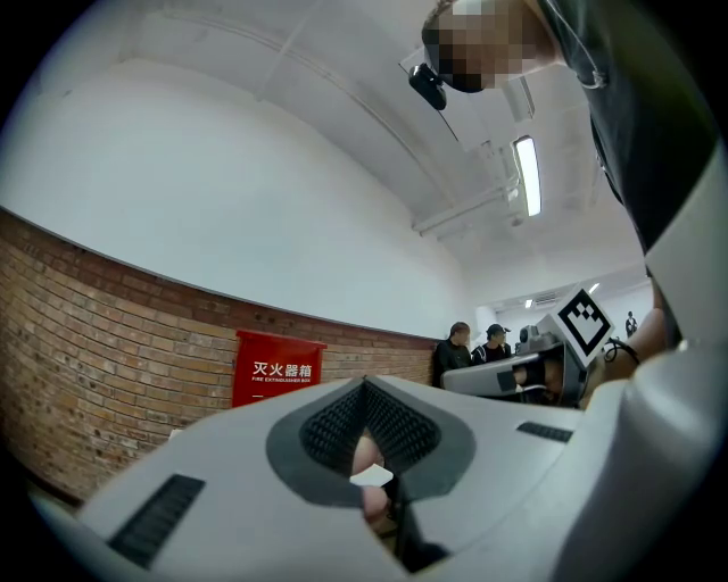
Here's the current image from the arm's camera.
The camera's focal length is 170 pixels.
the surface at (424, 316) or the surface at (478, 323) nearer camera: The surface at (424, 316)
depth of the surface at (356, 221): 4.6 feet
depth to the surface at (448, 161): 5.7 feet
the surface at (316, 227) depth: 3.6 feet
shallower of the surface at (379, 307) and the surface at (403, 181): The surface at (379, 307)
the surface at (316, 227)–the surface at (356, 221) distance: 1.4 feet
